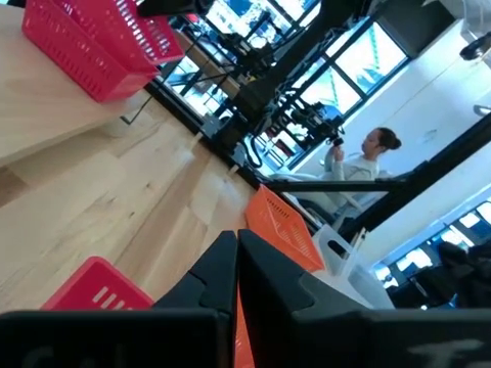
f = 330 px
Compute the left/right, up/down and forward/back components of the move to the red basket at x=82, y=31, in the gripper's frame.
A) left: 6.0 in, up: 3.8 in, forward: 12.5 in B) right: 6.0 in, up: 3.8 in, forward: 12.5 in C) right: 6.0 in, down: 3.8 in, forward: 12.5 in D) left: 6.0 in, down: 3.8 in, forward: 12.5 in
A
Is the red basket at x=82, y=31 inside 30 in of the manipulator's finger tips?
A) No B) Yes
B
